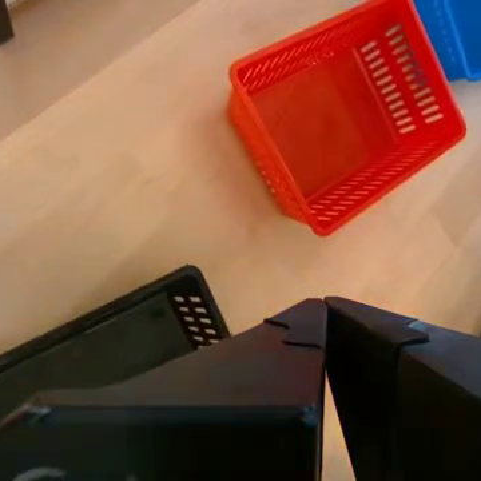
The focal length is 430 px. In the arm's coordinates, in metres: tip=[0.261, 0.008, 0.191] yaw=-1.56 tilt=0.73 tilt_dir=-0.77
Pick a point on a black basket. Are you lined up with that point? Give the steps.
Black basket: at (48, 368)
Going straight down, the gripper lands at: (129, 312)
Error right in the picture ≈ -0.044 m
Error up in the picture ≈ -0.033 m
Picture right, in the arm's axes = (cos(yaw), sin(yaw)) = (cos(-1.56), sin(-1.56)) = (0.011, -1.000)
Picture up, in the arm's axes = (-sin(yaw), cos(yaw)) = (1.000, 0.011)
Move = error right × picture right + error up × picture up = -0.044 × (0.011, -1.000) + (-0.033) × (1.000, 0.011) = (-0.033, 0.044) m
Goal = tip + move = (0.261, 0.008) + (-0.033, 0.044) = (0.228, 0.052) m
Length of the move = √((-0.033)² + 0.044²) = 0.055 m
Lined up (within 0.02 m)? 0.055 ≥ 0.02, so no
